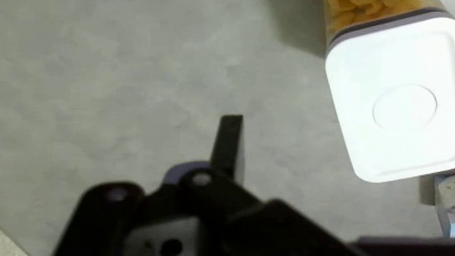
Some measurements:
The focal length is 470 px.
Moving the white lid which way, left or right, would make it more off-centre in the picture?
right
Working up from the photo's lower edge, would the round button located at x=406, y=104 be met later than the white lid?
no
